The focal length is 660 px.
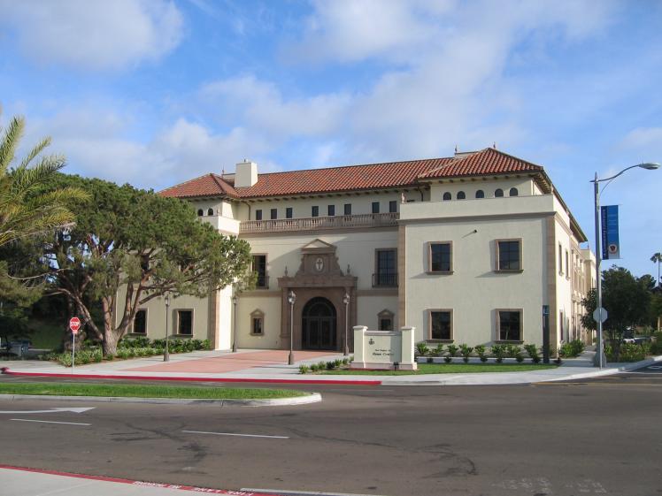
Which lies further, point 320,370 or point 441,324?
point 441,324

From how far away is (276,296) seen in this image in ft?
148

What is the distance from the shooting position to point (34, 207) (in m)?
21.2

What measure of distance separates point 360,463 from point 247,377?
59.1ft

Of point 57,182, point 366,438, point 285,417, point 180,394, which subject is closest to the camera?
point 366,438

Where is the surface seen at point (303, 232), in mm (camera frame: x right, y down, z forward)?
(-1890, -1020, 44844)

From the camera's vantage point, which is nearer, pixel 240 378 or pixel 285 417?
pixel 285 417

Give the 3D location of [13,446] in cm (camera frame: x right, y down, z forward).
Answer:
(-513, 322, 1070)

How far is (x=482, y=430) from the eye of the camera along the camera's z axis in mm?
12320

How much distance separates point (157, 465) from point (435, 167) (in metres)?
38.1

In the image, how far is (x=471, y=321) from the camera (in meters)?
37.7

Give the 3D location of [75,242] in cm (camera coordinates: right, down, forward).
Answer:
(-1339, -28, 3469)

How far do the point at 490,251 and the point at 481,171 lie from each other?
5.05 m

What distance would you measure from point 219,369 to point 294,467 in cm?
2319

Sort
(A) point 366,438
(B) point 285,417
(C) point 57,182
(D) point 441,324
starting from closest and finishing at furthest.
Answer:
(A) point 366,438 < (B) point 285,417 < (C) point 57,182 < (D) point 441,324

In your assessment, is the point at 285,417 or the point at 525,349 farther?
the point at 525,349

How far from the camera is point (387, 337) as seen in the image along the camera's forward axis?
96.9 ft

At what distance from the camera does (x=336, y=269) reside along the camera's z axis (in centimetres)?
4359

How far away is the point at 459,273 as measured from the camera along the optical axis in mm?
38250

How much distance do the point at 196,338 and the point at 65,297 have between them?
8776 mm

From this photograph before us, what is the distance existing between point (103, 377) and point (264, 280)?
59.3 feet

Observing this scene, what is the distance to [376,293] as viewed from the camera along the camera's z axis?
42312 millimetres

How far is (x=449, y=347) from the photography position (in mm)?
36406
